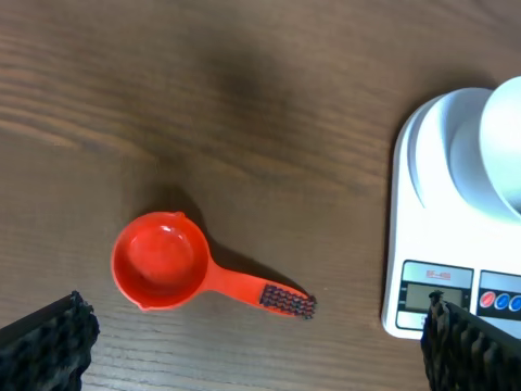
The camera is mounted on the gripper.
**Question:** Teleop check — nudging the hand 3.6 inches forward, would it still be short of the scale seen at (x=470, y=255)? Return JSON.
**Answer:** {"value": true}

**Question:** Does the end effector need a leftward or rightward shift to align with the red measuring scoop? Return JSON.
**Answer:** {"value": "left"}

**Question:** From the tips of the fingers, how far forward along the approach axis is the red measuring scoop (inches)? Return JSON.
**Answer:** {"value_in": 5.5}

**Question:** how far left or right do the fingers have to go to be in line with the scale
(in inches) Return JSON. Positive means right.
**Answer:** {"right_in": 6.9}

